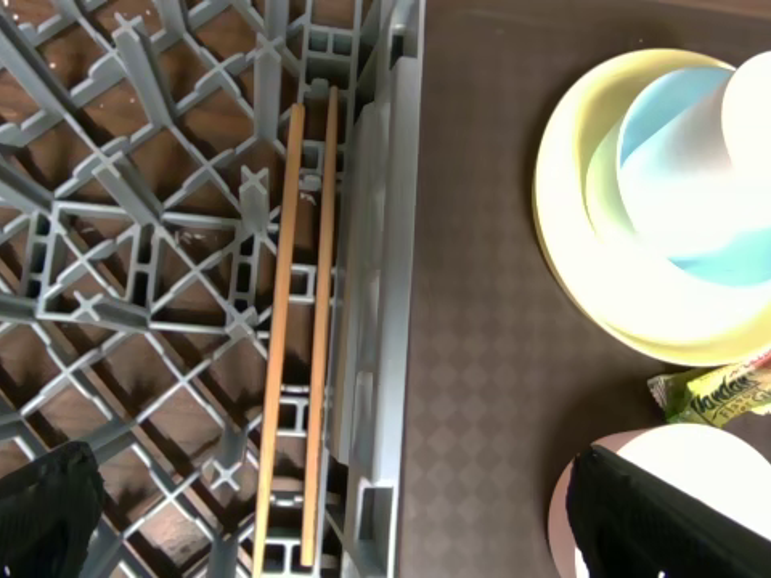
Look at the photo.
Operator: What advance is still needed to bring the fingertips level with the small yellow-green plastic snack wrapper?
Robot: 16.8 cm
Operator: How big is the sideways gap from the hand to the small yellow-green plastic snack wrapper, and which way?
Robot: right 24.4 cm
